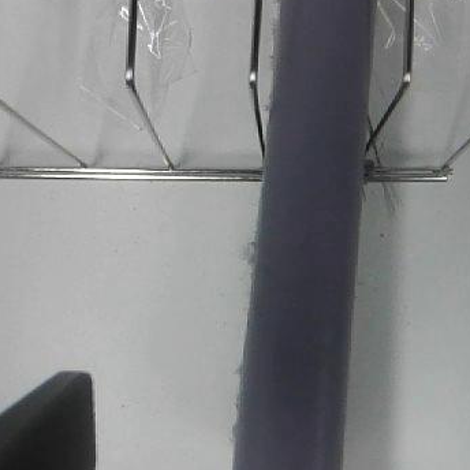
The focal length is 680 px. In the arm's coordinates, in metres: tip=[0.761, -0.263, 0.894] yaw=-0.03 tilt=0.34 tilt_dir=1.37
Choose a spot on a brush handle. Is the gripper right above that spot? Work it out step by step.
Brush handle: at (303, 279)
Spot straight below the gripper: (286, 357)
Offset right in the picture ~ 0.004 m
Offset up in the picture ~ 0.020 m
Picture right, in the arm's axes = (cos(yaw), sin(yaw)) = (cos(-0.03), sin(-0.03)) = (1.000, -0.030)
Picture up, in the arm's axes = (-sin(yaw), cos(yaw)) = (0.030, 1.000)
Move = offset right * picture right + offset up * picture up = 0.004 * (1.000, -0.030) + 0.020 * (0.030, 1.000) = (0.005, 0.020) m
Target = tip + move = (0.761, -0.263) + (0.005, 0.020) = (0.766, -0.243) m
Distance to move = sqrt(0.005**2 + 0.020**2) = 0.021 m
Lined up (within 0.02 m)? 0.021 >= 0.02, so no
